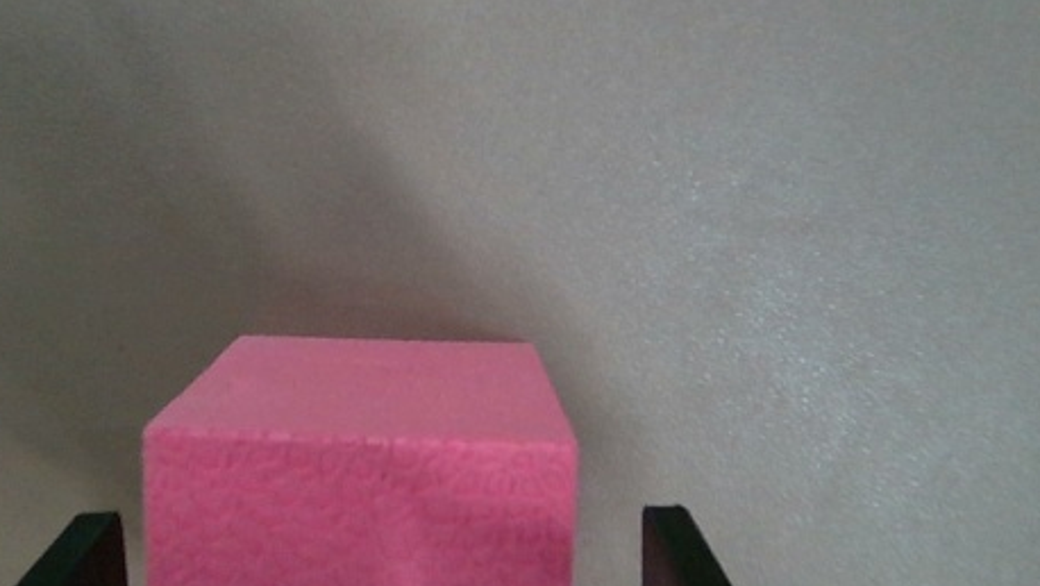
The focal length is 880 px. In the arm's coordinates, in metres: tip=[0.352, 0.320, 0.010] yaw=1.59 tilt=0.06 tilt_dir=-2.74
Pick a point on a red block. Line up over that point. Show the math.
Red block: pixel (362, 537)
Going straight down, the gripper lands at: (385, 521)
Error right in the image ~ 0.001 m
Error up in the image ~ 0.019 m
Image right, in the arm's axes = (cos(yaw), sin(yaw)) = (cos(1.59), sin(1.59)) = (-0.019, 1.000)
Image up, in the arm's axes = (-sin(yaw), cos(yaw)) = (-1.000, -0.019)
Move = error right * image right + error up * image up = 0.001 * (-0.019, 1.000) + 0.019 * (-1.000, -0.019) = (-0.019, 0.001) m
New position = tip + move = (0.352, 0.320) + (-0.019, 0.001) = (0.333, 0.321) m
Distance to move = sqrt((-0.019)**2 + 0.001**2) = 0.019 m
Lined up already (within 0.02 m)? 0.019 < 0.02, so yes
